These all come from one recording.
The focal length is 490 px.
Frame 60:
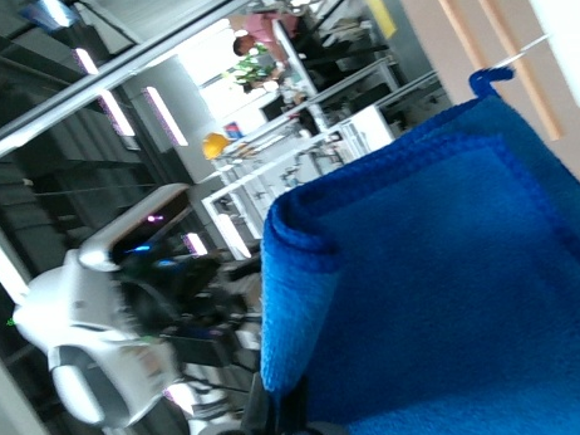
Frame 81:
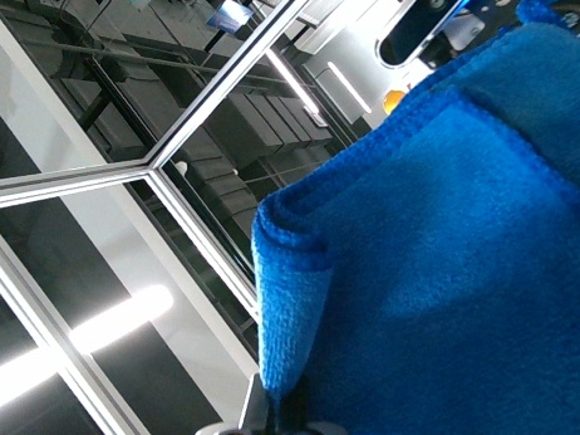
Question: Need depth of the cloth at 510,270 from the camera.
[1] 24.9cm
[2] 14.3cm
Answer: 2

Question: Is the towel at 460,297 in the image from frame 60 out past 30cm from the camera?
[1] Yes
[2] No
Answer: 2

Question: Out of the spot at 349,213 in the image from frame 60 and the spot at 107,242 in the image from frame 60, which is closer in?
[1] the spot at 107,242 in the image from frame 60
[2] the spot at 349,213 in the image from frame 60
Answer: 2

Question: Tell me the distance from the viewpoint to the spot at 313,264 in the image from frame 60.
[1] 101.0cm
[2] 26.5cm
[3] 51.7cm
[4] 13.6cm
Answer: 4

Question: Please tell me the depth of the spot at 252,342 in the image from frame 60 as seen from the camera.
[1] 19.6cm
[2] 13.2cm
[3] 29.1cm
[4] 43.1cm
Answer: 3

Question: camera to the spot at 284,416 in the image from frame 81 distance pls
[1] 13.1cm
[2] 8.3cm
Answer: 1

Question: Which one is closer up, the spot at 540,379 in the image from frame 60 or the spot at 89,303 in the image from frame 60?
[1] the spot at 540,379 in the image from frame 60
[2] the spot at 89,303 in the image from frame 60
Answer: 1

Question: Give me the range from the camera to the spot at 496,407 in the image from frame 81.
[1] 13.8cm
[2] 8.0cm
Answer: 1

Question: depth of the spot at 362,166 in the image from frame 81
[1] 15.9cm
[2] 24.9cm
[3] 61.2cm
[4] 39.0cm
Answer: 1

